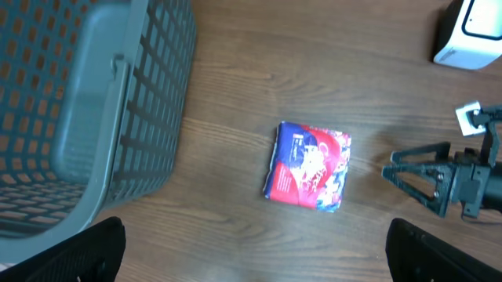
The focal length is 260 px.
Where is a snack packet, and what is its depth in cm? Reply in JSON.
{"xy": [309, 164], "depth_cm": 40.9}
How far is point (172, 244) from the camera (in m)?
0.465
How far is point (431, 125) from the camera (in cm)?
46.9
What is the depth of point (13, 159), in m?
0.397
